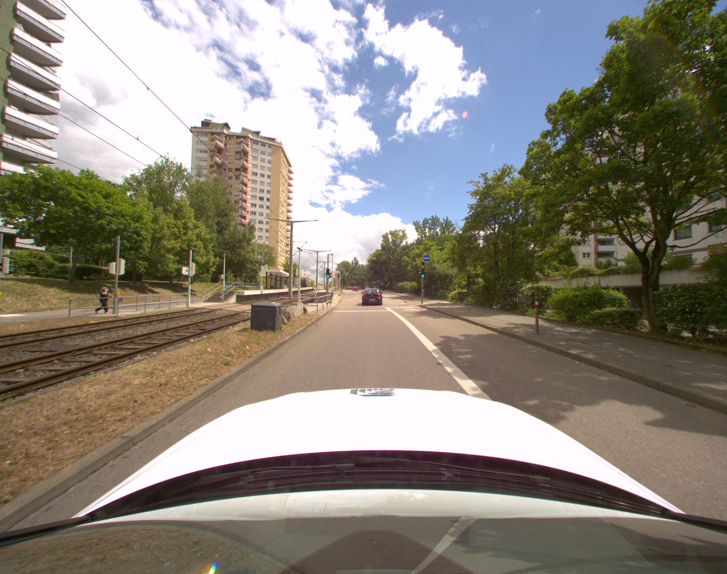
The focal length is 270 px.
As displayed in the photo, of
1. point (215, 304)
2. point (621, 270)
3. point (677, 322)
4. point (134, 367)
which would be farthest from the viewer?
point (621, 270)

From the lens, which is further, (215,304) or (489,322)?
(215,304)

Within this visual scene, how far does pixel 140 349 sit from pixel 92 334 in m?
3.27

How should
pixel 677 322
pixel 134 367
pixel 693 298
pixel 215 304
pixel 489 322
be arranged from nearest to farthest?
pixel 134 367 < pixel 693 298 < pixel 677 322 < pixel 489 322 < pixel 215 304

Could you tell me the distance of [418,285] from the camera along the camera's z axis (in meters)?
41.3

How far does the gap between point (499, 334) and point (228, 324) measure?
987cm

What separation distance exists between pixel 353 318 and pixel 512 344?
783cm

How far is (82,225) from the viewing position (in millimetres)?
20427

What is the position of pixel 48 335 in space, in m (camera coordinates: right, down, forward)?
(-10.33, 1.60, 8.78)

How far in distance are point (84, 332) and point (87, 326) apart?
2271 mm

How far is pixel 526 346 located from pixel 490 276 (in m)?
11.6

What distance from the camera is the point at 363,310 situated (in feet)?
57.7

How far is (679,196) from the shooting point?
7.31 m

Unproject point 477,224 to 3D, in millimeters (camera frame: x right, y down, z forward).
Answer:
(6281, -3500, 15710)

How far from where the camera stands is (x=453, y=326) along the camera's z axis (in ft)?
33.1

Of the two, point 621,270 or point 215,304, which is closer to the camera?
point 215,304

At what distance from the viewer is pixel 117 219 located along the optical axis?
22.5 meters

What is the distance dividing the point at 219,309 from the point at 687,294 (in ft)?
67.0

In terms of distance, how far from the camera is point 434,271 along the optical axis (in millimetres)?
29695

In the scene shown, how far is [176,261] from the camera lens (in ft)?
104

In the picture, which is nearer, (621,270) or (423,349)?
(423,349)

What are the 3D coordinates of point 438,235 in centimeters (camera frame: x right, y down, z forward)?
(1898, -1345, 7408)

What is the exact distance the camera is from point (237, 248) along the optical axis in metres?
53.8
